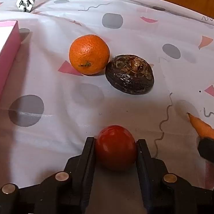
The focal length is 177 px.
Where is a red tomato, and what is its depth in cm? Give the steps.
Location: (115, 147)
Endpoints: (95, 148), (136, 148)
Apparent size = 136 - 95 = 41 px
Actual size ≈ 2.5 cm
Distance = focal length · actual size / apparent size = 177 · 2.5 / 41 = 10.8 cm
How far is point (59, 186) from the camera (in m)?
0.070
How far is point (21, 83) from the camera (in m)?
0.143
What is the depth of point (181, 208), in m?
0.057
